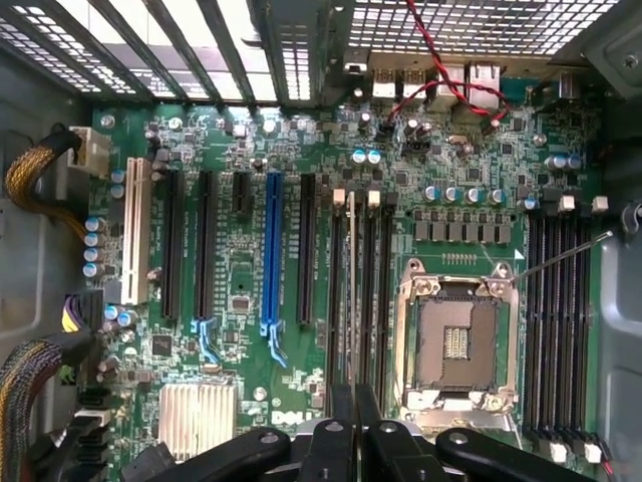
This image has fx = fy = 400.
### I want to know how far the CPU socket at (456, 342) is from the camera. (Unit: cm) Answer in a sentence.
The CPU socket at (456, 342) appears at a camera distance of 24.6 centimetres.

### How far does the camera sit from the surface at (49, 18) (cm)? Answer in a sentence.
The z-distance from the camera to the surface at (49, 18) is 15.7 centimetres.

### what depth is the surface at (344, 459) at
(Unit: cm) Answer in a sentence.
Looking through the camera, the surface at (344, 459) is about 8.2 centimetres away.

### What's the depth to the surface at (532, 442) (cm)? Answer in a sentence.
The z-distance from the camera to the surface at (532, 442) is 24.3 centimetres.

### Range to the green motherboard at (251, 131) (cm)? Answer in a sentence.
Judging by eye, the green motherboard at (251, 131) is 24.7 centimetres from the camera.

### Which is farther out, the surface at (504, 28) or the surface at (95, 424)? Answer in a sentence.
Between the surface at (95, 424) and the surface at (504, 28), the one that lies farther from the camera is the surface at (95, 424).

